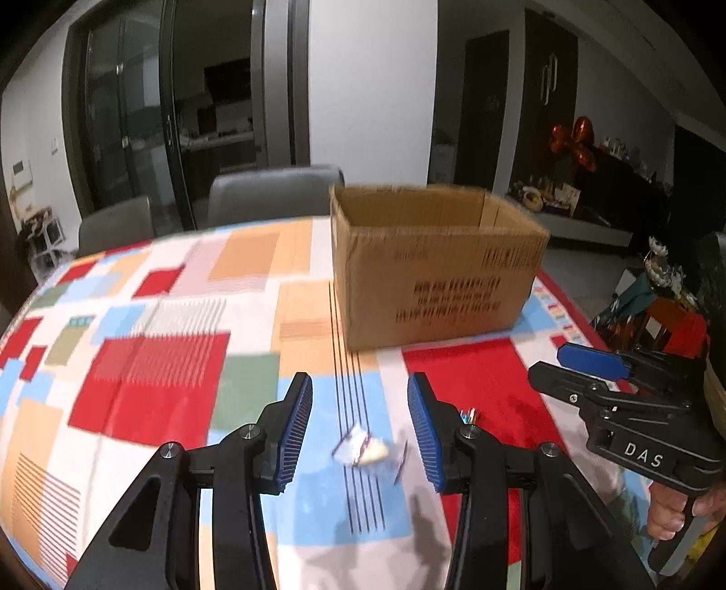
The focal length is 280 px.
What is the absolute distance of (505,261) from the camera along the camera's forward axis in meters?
0.262

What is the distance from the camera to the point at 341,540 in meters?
0.168

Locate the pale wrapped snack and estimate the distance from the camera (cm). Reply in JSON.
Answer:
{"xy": [361, 449], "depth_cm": 22.3}

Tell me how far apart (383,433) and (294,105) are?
132.2 cm

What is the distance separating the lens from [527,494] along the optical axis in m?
0.060

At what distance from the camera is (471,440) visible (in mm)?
73

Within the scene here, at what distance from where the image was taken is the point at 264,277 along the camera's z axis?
0.440 meters

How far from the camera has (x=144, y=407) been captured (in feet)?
0.794

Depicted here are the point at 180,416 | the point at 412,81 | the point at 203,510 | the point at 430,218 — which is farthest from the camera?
the point at 412,81

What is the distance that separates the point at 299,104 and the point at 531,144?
2.010 metres

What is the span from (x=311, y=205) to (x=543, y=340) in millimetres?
583

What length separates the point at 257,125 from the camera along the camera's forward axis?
1228mm

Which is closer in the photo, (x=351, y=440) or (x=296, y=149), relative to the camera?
(x=351, y=440)

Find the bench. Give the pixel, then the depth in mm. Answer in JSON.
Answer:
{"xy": [145, 377], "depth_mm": 275}

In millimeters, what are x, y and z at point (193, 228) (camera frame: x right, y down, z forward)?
(-993, -477, 1399)

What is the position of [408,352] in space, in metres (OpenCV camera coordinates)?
(0.058, 0.052, 0.325)

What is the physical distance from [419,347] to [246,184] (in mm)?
597

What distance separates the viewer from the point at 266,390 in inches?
11.04

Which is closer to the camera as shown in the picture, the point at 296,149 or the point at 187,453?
the point at 187,453
